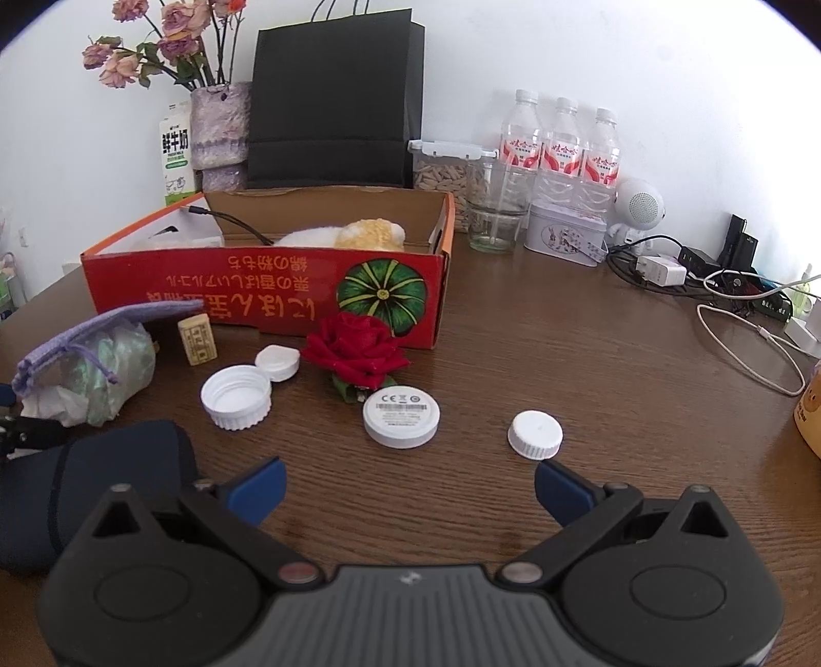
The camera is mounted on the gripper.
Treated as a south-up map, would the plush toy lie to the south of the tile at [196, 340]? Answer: yes
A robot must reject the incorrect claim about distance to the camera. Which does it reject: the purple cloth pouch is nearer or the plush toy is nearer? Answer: the plush toy is nearer
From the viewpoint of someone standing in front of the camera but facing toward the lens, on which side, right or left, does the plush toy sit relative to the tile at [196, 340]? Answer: left
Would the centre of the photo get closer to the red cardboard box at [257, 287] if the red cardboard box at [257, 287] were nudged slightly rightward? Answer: yes
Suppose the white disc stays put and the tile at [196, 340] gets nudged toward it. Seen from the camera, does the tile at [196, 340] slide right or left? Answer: right
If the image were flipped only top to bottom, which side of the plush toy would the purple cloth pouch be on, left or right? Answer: left
